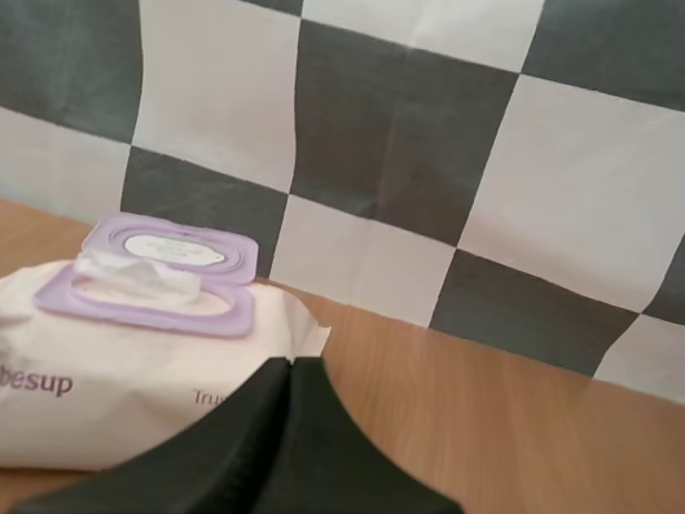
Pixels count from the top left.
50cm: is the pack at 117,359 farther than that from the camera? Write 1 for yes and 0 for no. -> 0
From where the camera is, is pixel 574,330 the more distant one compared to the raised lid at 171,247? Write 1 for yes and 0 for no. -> 1
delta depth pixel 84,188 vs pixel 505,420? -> It's 10.4cm farther away.
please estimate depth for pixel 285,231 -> Its depth is about 46.4cm.
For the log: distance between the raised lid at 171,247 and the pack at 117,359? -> Just about 12.4cm.
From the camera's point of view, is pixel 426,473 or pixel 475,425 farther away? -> I'd go with pixel 475,425.
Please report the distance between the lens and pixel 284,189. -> Roughly 45.2cm from the viewpoint.
